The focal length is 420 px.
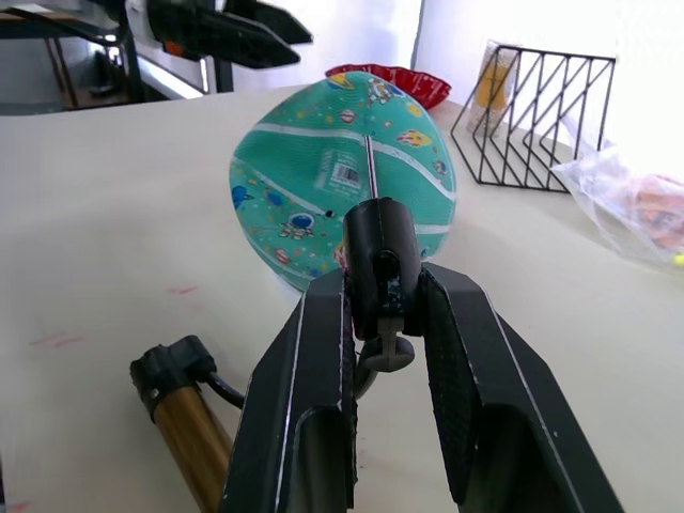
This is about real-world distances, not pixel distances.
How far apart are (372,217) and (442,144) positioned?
198 millimetres

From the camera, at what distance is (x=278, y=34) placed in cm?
31.3

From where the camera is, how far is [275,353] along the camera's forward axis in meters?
0.07

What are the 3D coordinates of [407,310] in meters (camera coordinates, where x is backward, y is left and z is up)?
(-0.087, -0.013, -0.012)

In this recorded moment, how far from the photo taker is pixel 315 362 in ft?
0.21

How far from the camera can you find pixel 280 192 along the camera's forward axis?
30.9 centimetres

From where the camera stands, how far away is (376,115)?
282 mm

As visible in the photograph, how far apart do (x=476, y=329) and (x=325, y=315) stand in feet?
0.09

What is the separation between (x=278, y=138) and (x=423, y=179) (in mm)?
123

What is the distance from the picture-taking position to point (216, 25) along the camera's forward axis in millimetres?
263

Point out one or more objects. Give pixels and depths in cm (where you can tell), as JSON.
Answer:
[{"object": "thin needle", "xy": [370, 167]}, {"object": "ball", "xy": [321, 203], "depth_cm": 30.0}]

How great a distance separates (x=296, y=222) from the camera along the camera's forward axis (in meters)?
0.30

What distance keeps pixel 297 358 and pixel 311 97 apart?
28.4cm

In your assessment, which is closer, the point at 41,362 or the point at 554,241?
the point at 41,362

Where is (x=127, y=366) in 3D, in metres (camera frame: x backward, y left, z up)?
(-0.281, 0.147, -0.077)

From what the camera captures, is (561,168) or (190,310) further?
(561,168)

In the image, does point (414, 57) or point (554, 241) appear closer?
point (554, 241)

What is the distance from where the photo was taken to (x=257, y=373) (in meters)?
0.07
